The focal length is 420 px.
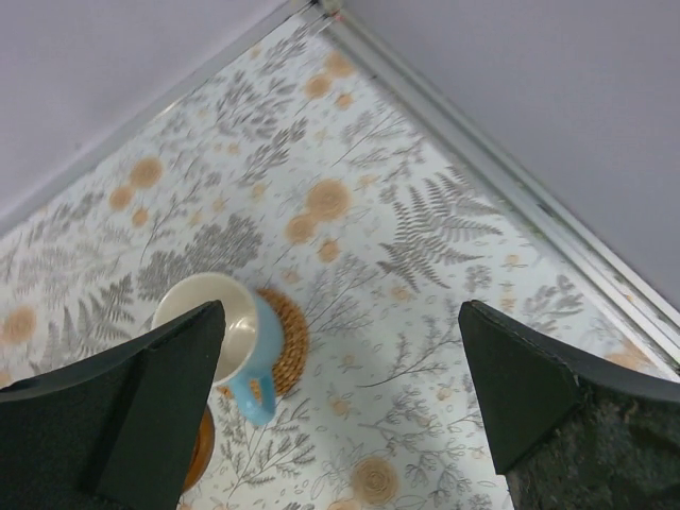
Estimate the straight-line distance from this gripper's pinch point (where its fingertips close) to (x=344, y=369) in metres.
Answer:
0.245

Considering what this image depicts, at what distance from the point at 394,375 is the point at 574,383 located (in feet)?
1.001

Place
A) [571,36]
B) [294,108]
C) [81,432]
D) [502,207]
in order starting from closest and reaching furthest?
[81,432], [571,36], [502,207], [294,108]

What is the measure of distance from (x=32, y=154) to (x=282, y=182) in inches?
11.26

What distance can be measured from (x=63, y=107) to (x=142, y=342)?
0.462 metres

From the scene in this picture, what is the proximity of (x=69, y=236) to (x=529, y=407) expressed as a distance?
0.523 m

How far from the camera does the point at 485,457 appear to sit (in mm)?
342

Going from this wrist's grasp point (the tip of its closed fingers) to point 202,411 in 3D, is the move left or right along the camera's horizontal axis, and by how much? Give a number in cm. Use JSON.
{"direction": "left", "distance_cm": 4.3}

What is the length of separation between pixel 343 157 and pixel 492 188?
15.4cm

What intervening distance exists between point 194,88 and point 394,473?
0.471 m

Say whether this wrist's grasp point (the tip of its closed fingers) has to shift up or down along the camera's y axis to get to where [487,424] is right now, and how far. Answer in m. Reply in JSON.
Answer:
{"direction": "down", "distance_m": 0.031}

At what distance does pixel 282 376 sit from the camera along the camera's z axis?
38.3cm

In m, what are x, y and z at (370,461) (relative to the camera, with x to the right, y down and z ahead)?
(0.023, 0.173, 0.355)

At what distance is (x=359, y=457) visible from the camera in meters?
0.358

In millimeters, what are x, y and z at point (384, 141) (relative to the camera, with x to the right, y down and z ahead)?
(42, -124, 438)

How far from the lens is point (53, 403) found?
0.064 meters

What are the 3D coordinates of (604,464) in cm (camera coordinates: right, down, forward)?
(4.3, 3.4, 6.8)

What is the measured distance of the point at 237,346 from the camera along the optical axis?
38.4 centimetres

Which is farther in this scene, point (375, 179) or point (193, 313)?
point (375, 179)

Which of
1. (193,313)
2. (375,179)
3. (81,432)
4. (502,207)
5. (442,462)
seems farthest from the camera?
(375,179)

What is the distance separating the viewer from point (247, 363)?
11.22 inches

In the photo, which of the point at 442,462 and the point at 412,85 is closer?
the point at 442,462

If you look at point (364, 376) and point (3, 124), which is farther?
point (3, 124)

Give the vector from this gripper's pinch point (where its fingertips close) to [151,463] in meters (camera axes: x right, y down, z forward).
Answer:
(-0.044, 0.028, -0.055)

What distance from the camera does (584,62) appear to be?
0.897ft

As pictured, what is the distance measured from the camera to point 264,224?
0.434 meters

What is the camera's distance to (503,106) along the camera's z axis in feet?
1.224
